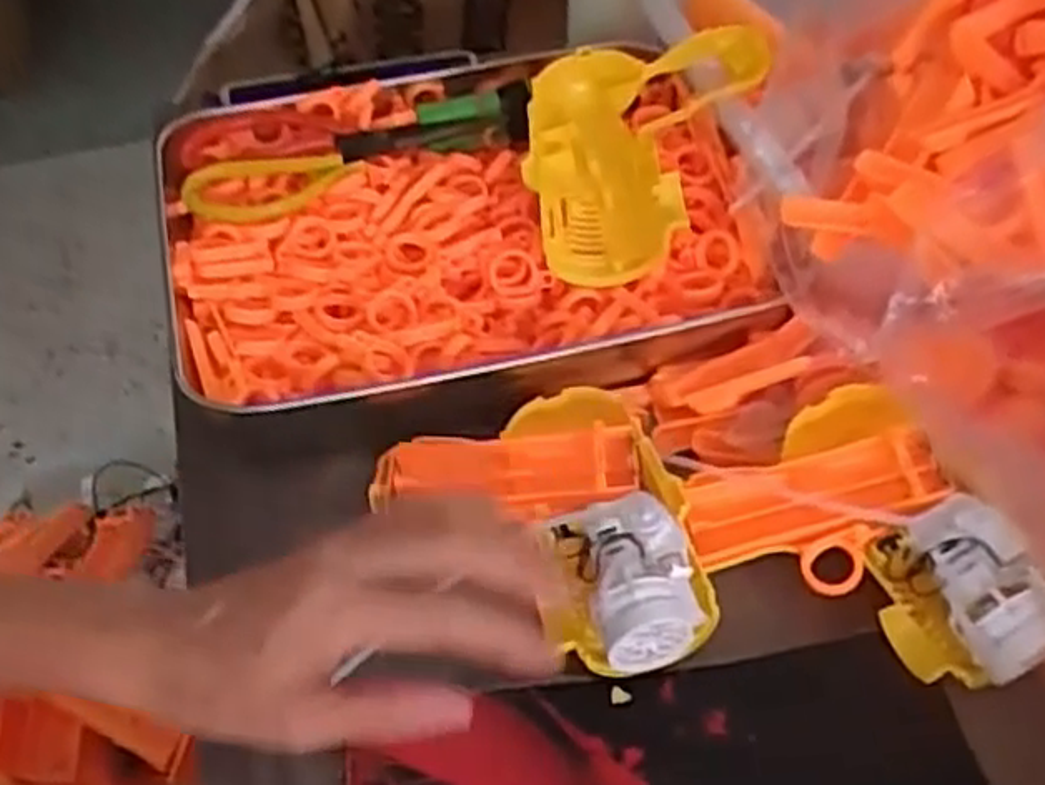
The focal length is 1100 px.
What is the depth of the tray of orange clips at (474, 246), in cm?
56.4
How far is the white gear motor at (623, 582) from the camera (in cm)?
43.6
